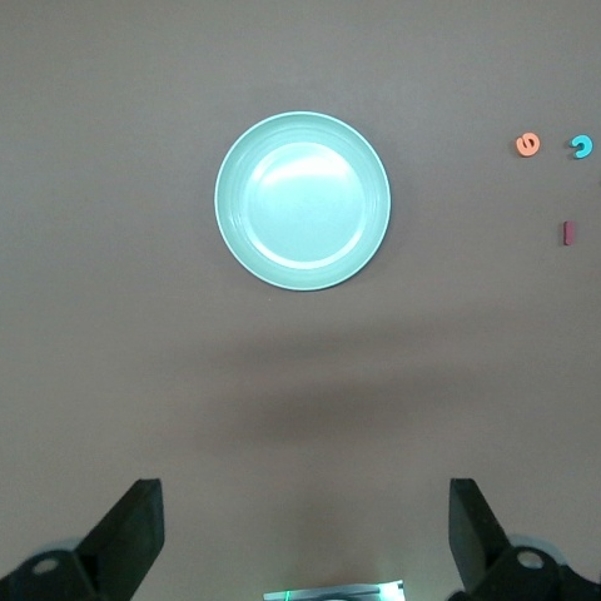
> How far left or right, up or down, and forward or back must the fingertips move to reach the green plate at (302,190)?
A. 0.032 m to the left; 0.160 m down; 0.412 m forward
B. 0.032 m to the right; 0.160 m down; 0.412 m forward
C. 0.032 m to the right; 0.160 m up; 0.412 m forward
D. 0.032 m to the left; 0.160 m up; 0.412 m forward
D. 0.032 m to the left; 0.160 m up; 0.412 m forward
